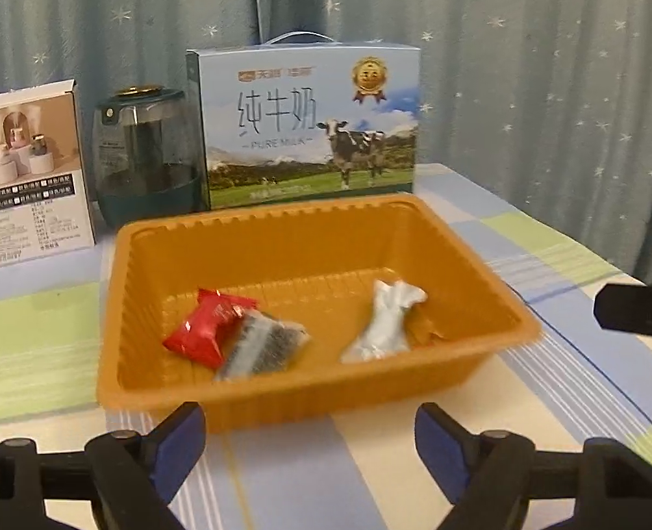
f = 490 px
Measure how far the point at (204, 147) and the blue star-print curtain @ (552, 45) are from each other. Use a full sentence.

Taking depth into account, the point at (204, 147) and the blue star-print curtain @ (552, 45) are 82.1 centimeters apart.

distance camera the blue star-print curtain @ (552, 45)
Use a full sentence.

The distance between the camera and the blue star-print curtain @ (552, 45) comes out to 90.5 centimeters.

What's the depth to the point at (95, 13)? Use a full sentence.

The point at (95, 13) is at a depth of 61.5 centimeters.

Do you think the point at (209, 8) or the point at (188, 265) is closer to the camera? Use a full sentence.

Of the point at (209, 8) and the point at (188, 265), the one in front from the camera's view is the point at (188, 265).

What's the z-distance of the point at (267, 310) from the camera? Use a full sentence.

From where the picture was taken, the point at (267, 310) is about 40.4 centimeters away.

